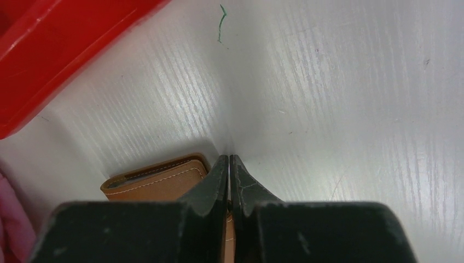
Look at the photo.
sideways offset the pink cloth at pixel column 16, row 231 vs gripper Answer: Left 6.1 in
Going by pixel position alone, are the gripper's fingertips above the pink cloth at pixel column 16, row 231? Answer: Yes
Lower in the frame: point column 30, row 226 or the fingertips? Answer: Point column 30, row 226
